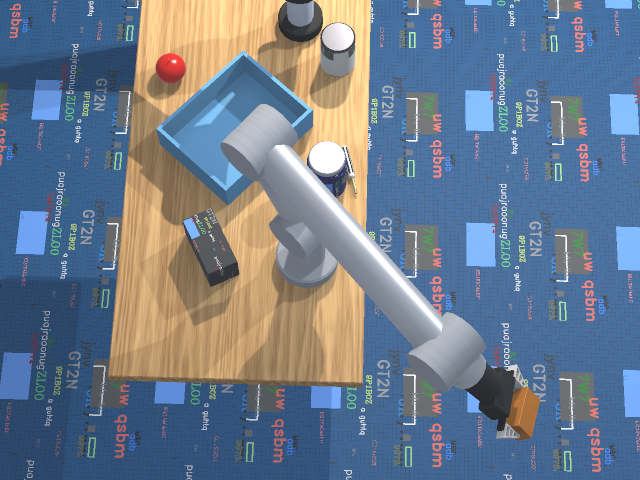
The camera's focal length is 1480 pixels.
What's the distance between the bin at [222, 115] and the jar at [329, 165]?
0.31 m
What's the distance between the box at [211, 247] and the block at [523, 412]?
0.70 m
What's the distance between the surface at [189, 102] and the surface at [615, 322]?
1.39 m
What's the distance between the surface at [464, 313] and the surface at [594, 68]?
0.82 m
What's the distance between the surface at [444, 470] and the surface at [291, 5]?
1.27 m
